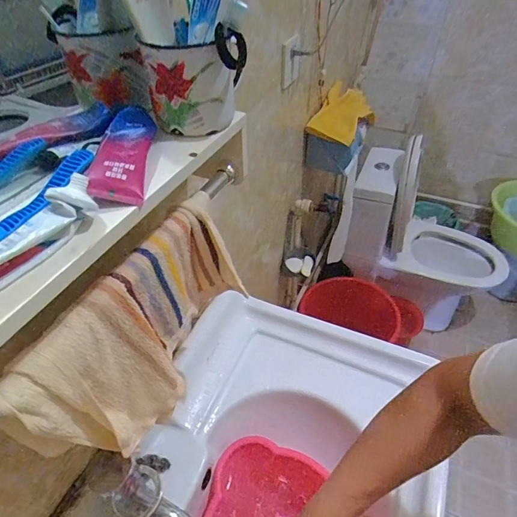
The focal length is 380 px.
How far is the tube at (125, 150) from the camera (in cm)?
35.7
